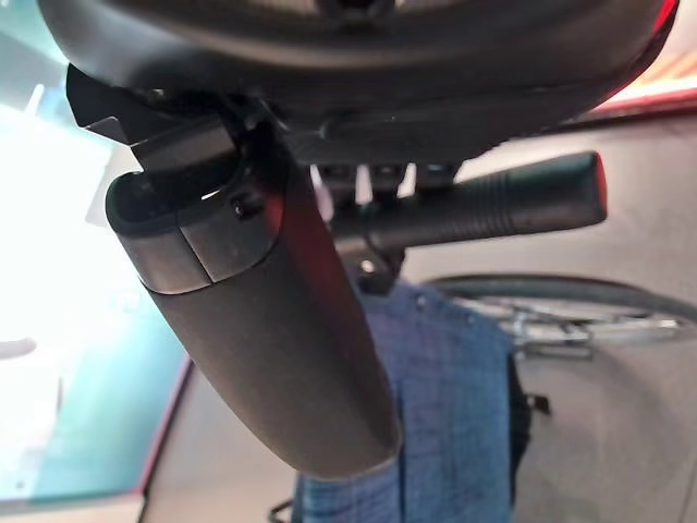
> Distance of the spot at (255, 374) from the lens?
0.08 m
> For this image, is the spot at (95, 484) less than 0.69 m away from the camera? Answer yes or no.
no
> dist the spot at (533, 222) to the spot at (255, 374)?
0.11 m
